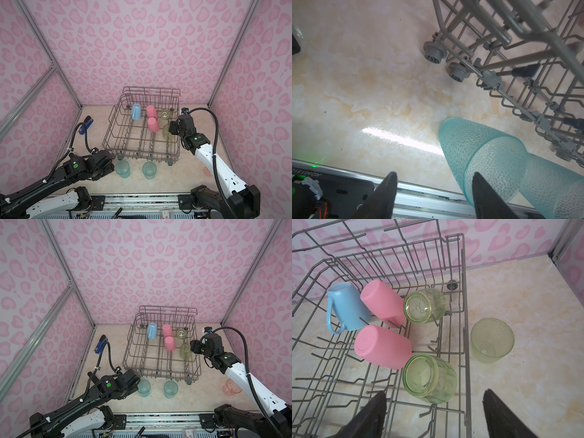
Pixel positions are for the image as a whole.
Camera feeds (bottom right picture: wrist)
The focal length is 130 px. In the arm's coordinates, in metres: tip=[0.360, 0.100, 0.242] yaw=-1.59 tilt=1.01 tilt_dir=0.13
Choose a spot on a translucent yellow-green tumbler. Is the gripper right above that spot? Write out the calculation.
Translucent yellow-green tumbler: pixel (429, 378)
Where the gripper would land: (454, 401)
Offset right in the image: about -0.026 m
Offset up in the image: about 0.029 m
Image right, in the arm's axes = (cos(yaw), sin(yaw)) = (cos(-1.59), sin(-1.59)) = (-0.019, -1.000)
Image up, in the arm's axes = (-sin(yaw), cos(yaw)) = (1.000, -0.019)
Move = offset right * image right + offset up * image up = -0.026 * (-0.019, -1.000) + 0.029 * (1.000, -0.019) = (0.029, 0.025) m
Target = tip + move = (0.360, 0.100) + (0.029, 0.025) = (0.389, 0.125) m
Length of the move = sqrt(0.029^2 + 0.025^2) = 0.038 m
Lined up (within 0.02 m)? 0.038 >= 0.02, so no
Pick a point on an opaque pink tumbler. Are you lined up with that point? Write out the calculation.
Opaque pink tumbler: pixel (382, 303)
Where the gripper would land: (454, 401)
Offset right in the image: about -0.132 m
Offset up in the image: about 0.176 m
Image right, in the arm's axes = (cos(yaw), sin(yaw)) = (cos(-1.59), sin(-1.59)) = (-0.019, -1.000)
Image up, in the arm's axes = (-sin(yaw), cos(yaw)) = (1.000, -0.019)
Move = offset right * image right + offset up * image up = -0.132 * (-0.019, -1.000) + 0.176 * (1.000, -0.019) = (0.179, 0.129) m
Target = tip + move = (0.360, 0.100) + (0.179, 0.129) = (0.539, 0.229) m
Length of the move = sqrt(0.179^2 + 0.129^2) = 0.221 m
Lined up (within 0.02 m)? 0.221 >= 0.02, so no
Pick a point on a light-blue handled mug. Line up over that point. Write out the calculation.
Light-blue handled mug: pixel (347, 307)
Where the gripper would land: (454, 401)
Offset right in the image: about -0.244 m
Offset up in the image: about 0.196 m
Image right, in the arm's axes = (cos(yaw), sin(yaw)) = (cos(-1.59), sin(-1.59)) = (-0.019, -1.000)
Image up, in the arm's axes = (-sin(yaw), cos(yaw)) = (1.000, -0.019)
Move = offset right * image right + offset up * image up = -0.244 * (-0.019, -1.000) + 0.196 * (1.000, -0.019) = (0.201, 0.240) m
Target = tip + move = (0.360, 0.100) + (0.201, 0.240) = (0.561, 0.340) m
Length of the move = sqrt(0.201^2 + 0.240^2) = 0.313 m
Already lined up (within 0.02 m)? 0.313 >= 0.02, so no
